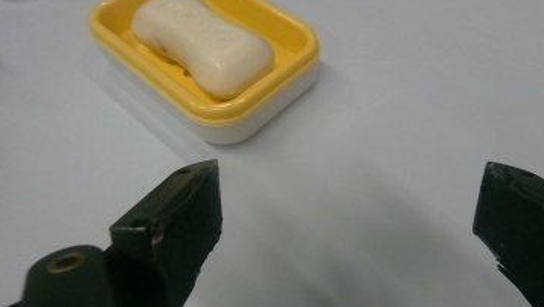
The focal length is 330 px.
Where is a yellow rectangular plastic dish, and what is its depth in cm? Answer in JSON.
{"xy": [224, 121], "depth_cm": 17.1}
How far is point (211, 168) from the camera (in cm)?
7.9
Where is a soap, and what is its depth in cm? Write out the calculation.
Pixel: (224, 54)
Opposite edges: (183, 66), (220, 17)
Size in pixels = sqrt((220 - 183)^2 + (66 - 17)^2) = 61 px
True size ≈ 3.7 cm
Depth = focal length * true size / size in pixels = 330 * 3.7 / 61 = 20.0 cm
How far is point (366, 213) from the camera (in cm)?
18.4
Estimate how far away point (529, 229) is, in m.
0.075
